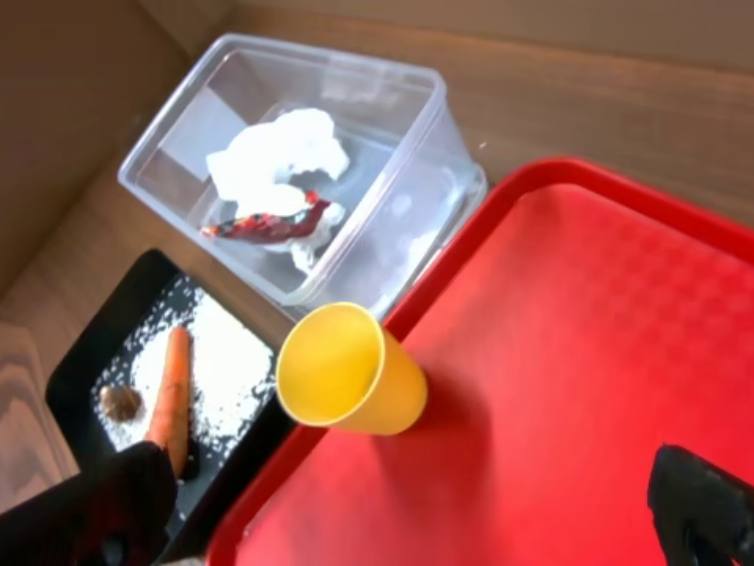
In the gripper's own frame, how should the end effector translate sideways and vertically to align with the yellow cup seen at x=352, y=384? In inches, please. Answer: Left by 1.6 inches / down by 5.4 inches
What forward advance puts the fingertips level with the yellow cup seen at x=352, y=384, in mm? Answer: Approximately 217 millimeters
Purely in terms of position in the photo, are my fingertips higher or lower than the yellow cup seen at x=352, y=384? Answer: Lower
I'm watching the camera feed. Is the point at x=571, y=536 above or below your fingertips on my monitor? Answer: Below
